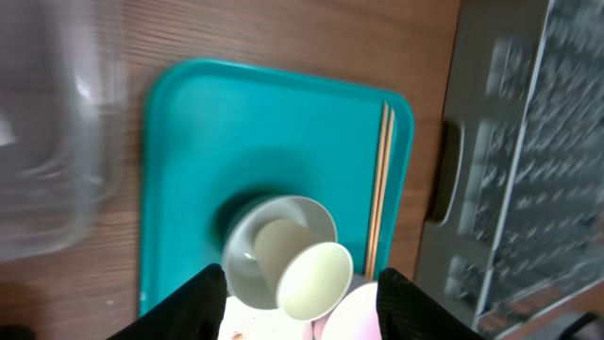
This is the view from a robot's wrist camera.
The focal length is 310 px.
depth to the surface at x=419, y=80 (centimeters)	39.5
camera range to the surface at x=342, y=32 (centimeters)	32.5
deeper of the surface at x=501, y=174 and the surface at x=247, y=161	surface at x=501, y=174
